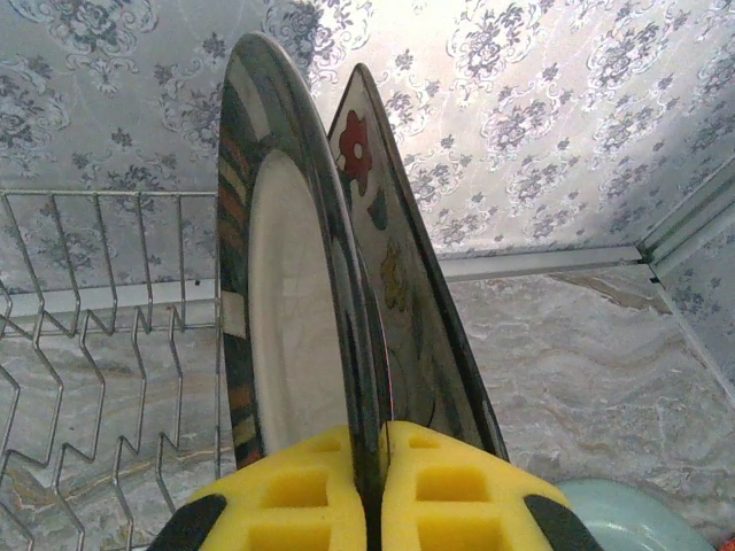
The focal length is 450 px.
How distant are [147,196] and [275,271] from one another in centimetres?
17.9

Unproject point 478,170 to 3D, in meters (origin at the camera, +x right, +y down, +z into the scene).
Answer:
(0.096, -0.093, 0.395)

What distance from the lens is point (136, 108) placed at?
0.268m

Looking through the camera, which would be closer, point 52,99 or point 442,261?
point 52,99

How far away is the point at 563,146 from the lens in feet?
1.298

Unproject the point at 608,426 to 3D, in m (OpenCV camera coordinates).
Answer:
(0.220, 0.138, 0.409)

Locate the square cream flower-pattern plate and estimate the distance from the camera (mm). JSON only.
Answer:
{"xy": [391, 264], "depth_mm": 202}

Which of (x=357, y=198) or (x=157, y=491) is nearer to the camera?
(x=357, y=198)

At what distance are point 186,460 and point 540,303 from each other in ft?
1.197

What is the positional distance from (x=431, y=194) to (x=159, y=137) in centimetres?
22.5

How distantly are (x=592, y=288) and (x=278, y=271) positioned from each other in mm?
423

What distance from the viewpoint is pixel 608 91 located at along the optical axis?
0.354m

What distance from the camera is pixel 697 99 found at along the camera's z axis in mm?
389

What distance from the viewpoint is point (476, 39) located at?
0.942ft

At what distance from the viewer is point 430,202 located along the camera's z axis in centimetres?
41.4

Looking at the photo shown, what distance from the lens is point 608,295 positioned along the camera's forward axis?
0.506 meters

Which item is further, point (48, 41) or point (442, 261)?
point (442, 261)

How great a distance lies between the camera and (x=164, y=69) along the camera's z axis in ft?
0.831

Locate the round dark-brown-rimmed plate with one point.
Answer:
(287, 332)
